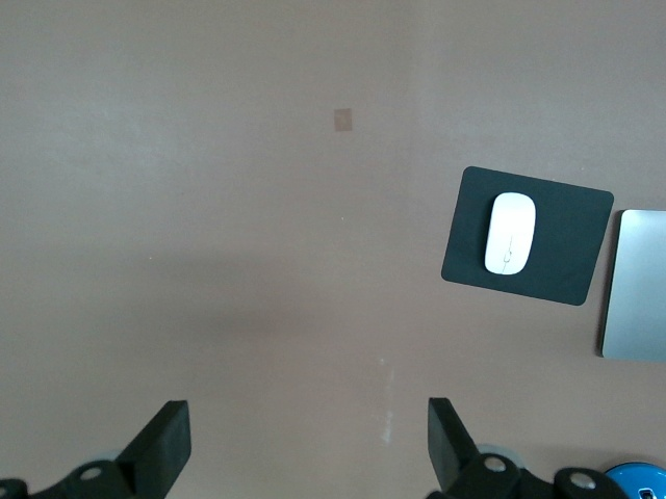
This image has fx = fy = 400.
If I'm looking through this camera, how far away is the surface at (211, 134) in inches?
Answer:
22.3
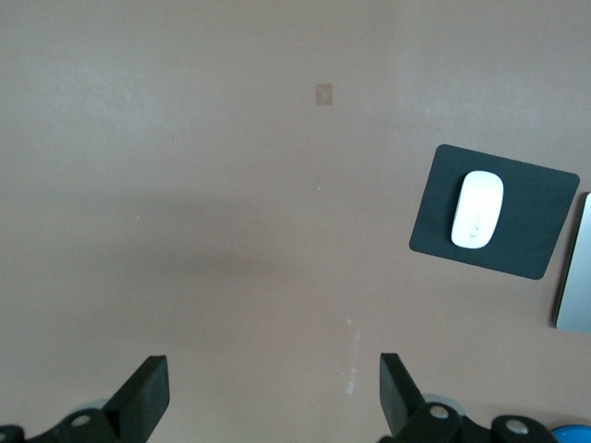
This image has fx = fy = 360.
If I'm looking through this camera, how far away is the surface at (348, 153) in inches?
Answer:
20.7
